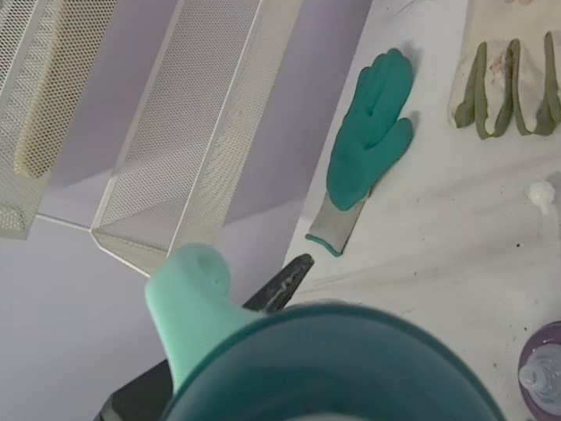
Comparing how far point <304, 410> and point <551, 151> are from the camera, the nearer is point <304, 410>.
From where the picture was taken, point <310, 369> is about 8 cm away.
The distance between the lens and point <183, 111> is 61 cm.
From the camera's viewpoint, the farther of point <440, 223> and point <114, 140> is point <114, 140>.
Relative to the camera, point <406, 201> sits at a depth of 52 cm.
